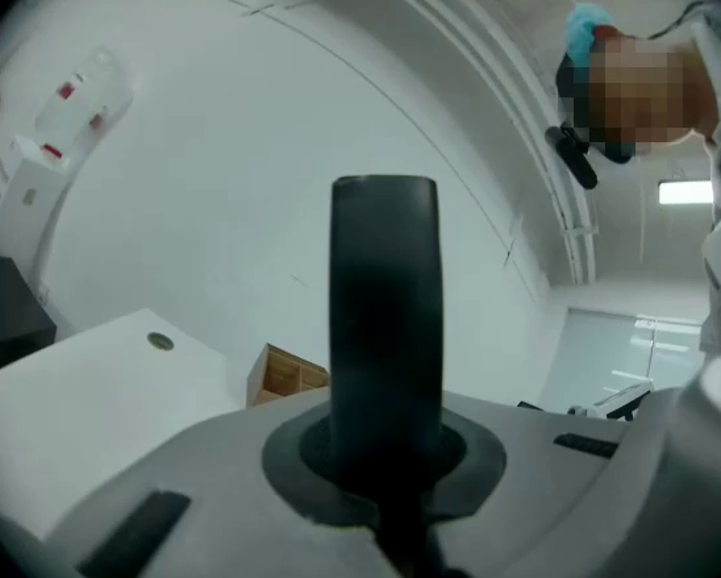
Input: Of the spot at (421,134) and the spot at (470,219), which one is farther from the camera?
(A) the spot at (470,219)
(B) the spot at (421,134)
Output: (A)
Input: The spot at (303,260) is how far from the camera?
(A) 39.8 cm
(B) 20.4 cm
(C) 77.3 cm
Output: (C)
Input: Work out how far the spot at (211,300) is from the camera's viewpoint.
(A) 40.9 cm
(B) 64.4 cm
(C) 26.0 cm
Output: (B)
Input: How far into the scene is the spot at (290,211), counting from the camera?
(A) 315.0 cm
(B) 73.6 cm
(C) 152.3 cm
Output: (B)
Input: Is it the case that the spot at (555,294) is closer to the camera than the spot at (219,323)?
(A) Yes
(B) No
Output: (B)
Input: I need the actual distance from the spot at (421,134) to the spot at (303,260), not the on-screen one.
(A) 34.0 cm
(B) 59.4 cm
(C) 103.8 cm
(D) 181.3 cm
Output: (C)
